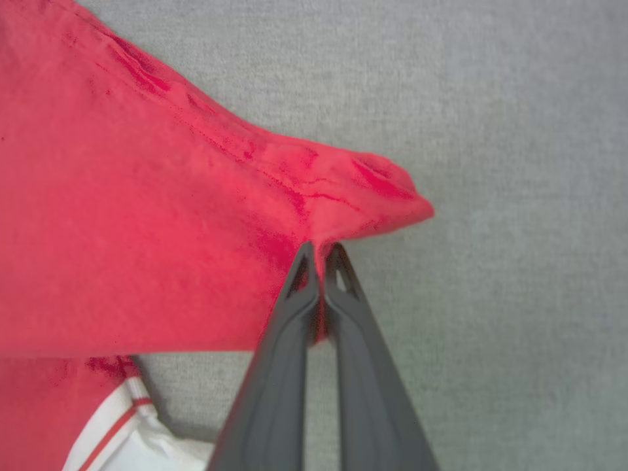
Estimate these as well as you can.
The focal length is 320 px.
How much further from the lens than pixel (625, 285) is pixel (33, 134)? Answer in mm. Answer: 28
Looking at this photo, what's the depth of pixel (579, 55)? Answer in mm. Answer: 160
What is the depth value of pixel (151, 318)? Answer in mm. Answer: 160
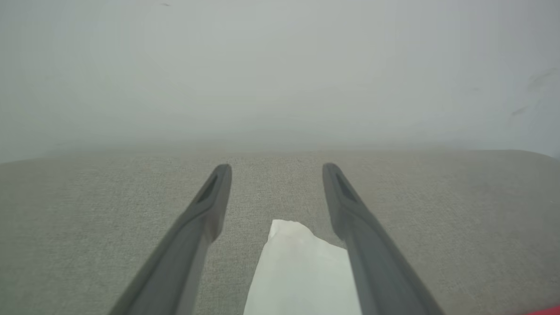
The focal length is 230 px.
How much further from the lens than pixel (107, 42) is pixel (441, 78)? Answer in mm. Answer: 111
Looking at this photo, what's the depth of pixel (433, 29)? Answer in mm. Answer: 407
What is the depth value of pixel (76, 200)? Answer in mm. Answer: 266
